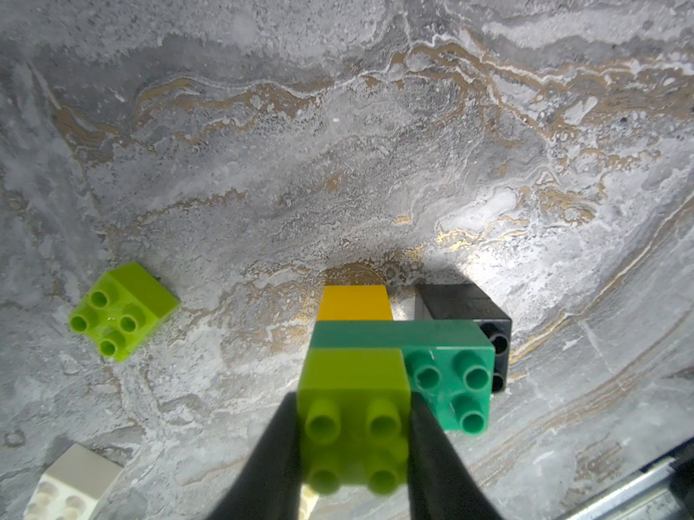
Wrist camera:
Input: Is the point at (x=39, y=167) at a shallower depth than the point at (x=534, y=415)? Return a boolean.
Output: true
Input: Which would the camera see as farther away: the point at (x=403, y=88) or the point at (x=209, y=260)?
Output: the point at (x=209, y=260)
Input: Tell me how far it is between the point at (x=534, y=415) and the point at (x=79, y=206). Measure in metres.
Output: 0.25 m
Input: Guess how far the point at (x=356, y=355) is from the lens. Measure in metres.
Output: 0.08 m
Input: Along the viewing direction, how far away is the point at (x=79, y=206)? Measure in metres.
Output: 0.14 m
Input: How much distance separates the camera from the point at (x=168, y=463)? Measure in metres.
Output: 0.18 m
